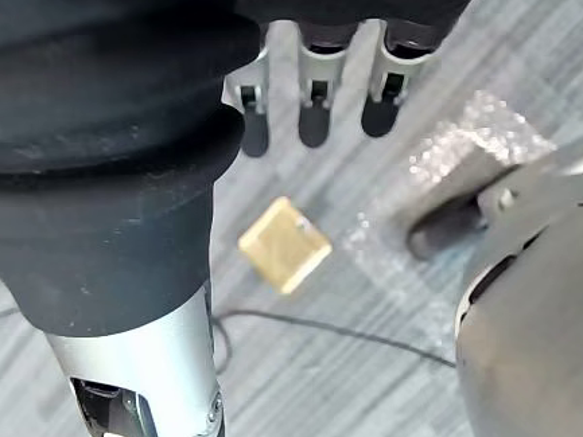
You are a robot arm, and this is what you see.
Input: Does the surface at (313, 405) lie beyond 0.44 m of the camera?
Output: Yes.
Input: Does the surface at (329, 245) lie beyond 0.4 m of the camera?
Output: Yes.
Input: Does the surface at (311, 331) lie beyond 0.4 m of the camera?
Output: Yes.
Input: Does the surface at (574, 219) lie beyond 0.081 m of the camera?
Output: Yes.
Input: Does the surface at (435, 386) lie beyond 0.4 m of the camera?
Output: Yes.
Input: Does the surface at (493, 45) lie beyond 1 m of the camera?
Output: No.
